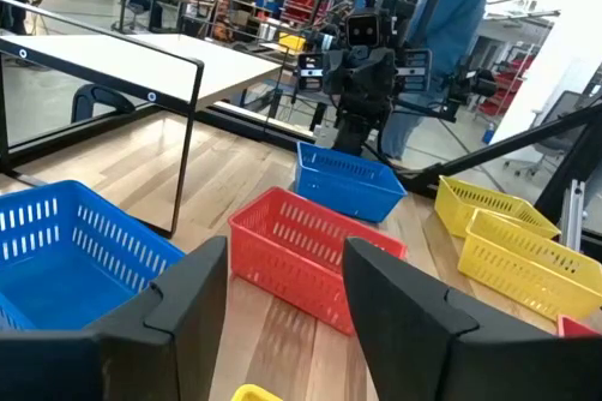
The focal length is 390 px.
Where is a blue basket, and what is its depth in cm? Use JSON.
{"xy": [348, 183], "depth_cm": 52.7}
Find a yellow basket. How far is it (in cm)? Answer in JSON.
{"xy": [516, 262], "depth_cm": 44.9}
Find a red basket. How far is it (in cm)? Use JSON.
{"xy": [290, 233], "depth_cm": 43.6}
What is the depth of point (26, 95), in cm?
292.4
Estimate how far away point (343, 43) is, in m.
0.582
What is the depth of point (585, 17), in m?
2.977
